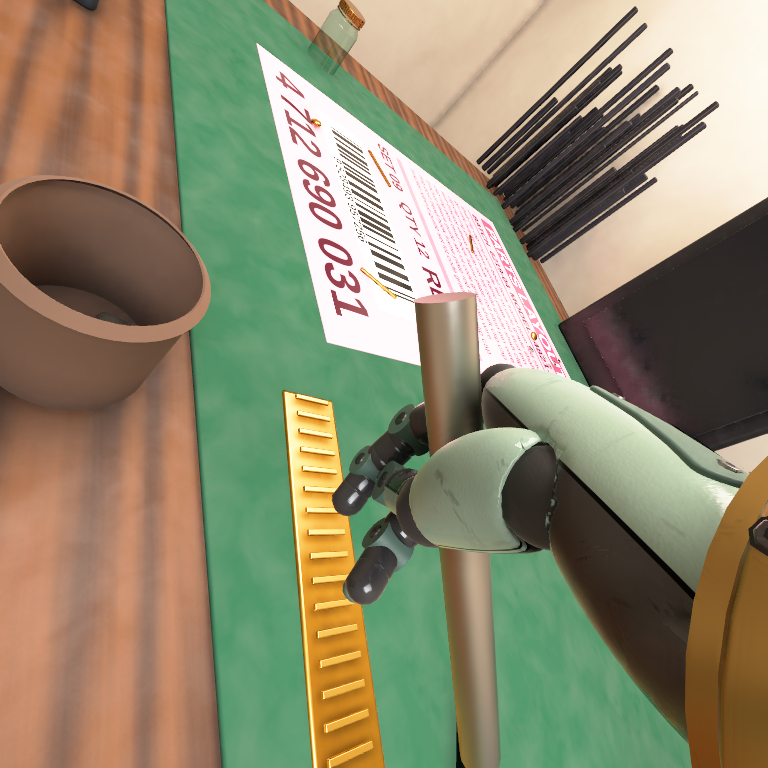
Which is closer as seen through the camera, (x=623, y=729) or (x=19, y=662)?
(x=19, y=662)

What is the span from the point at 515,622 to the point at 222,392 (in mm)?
394

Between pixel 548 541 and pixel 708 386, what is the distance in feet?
3.667

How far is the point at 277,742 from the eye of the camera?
258 mm

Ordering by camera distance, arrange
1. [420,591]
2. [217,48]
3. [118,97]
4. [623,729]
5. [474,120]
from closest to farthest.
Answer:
[420,591] → [118,97] → [623,729] → [217,48] → [474,120]

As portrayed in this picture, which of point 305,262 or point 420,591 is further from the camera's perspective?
point 305,262

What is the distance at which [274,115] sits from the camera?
2.115ft

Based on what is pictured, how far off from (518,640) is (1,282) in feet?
1.711

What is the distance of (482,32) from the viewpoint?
1802mm

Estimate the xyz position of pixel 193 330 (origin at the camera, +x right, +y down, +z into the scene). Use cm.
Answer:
(-16.2, -4.6, 35.9)

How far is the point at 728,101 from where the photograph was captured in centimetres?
126.0

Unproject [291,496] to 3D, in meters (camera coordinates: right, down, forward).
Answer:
(-0.076, 0.092, 0.346)

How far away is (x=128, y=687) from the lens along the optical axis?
0.749 feet

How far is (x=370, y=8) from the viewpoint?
1627 millimetres

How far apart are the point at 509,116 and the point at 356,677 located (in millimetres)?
2098

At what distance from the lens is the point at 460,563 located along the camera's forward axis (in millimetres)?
128

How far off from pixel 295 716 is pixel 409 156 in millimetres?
1078

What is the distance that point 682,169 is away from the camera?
4.336 ft

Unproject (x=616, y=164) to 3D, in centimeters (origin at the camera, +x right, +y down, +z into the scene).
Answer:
(80.7, -76.2, 146.6)

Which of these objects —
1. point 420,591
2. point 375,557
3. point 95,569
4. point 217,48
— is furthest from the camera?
point 217,48

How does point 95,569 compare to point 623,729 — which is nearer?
point 95,569

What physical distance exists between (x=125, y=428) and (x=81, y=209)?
14.1 centimetres

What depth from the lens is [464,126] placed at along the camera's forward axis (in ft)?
6.489
